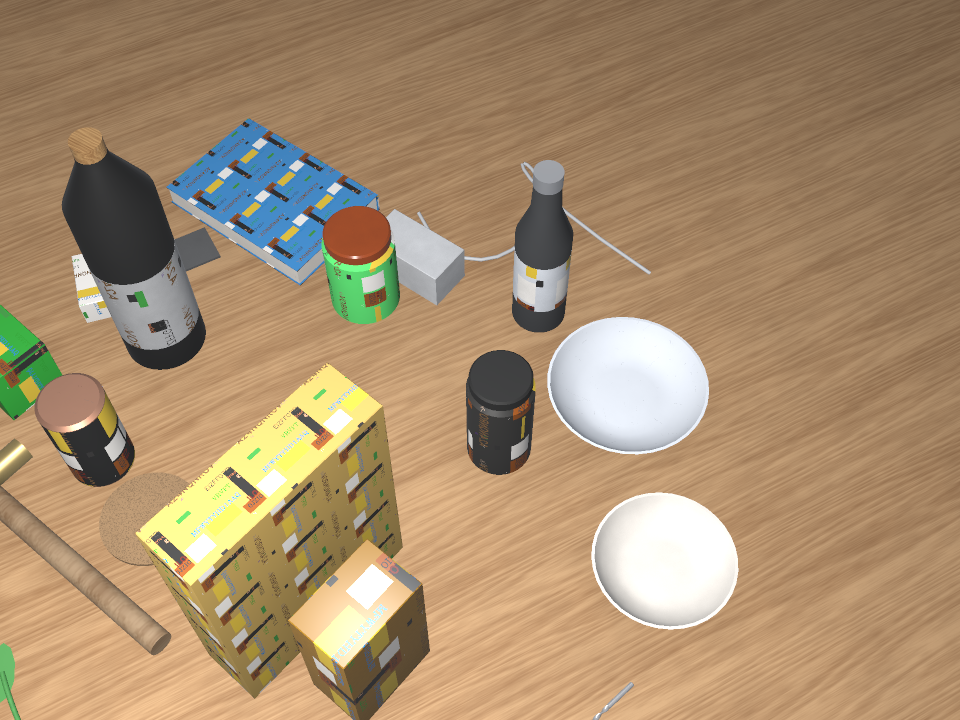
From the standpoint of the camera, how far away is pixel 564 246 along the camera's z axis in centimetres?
115.7

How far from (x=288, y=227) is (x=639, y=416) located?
18.08 inches

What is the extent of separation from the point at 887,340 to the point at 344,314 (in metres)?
0.605

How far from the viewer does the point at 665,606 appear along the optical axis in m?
1.093

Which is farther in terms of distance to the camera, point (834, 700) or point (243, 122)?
point (243, 122)

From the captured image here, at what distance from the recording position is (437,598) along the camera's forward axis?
1102 millimetres

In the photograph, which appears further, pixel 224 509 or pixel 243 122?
pixel 243 122

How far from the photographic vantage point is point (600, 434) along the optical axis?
3.905 ft

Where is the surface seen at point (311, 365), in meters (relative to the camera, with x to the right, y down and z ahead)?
(-0.185, 0.006, 1.247)

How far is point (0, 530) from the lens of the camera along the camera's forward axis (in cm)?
114.0

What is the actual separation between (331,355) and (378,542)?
266 millimetres

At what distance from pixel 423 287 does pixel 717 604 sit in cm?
47.2

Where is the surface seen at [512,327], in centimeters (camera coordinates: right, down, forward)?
(3.6, -3.6, 127.5)

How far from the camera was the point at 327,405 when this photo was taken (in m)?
0.896

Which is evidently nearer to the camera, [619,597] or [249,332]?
[619,597]

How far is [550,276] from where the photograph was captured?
118.5cm

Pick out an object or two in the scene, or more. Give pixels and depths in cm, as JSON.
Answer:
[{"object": "bowl", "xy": [628, 385], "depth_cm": 122.9}, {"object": "jar", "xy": [361, 264], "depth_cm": 118.5}]

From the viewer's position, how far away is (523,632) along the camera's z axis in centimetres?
108.3
